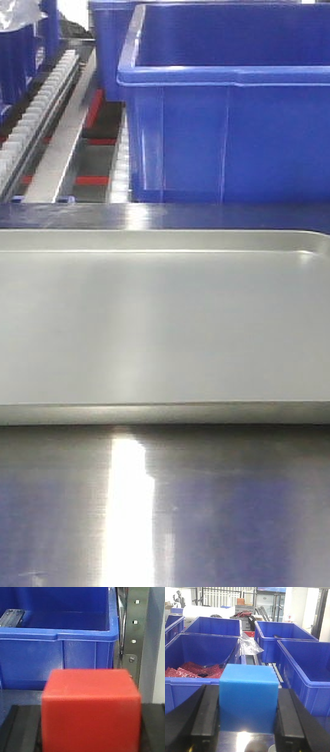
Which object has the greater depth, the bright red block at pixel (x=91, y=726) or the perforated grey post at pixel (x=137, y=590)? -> The perforated grey post, by depth.
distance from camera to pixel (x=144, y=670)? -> Its depth is about 889 millimeters.
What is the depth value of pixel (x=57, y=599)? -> The depth is 944 millimeters.
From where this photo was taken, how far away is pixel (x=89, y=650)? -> That's 552 millimeters.
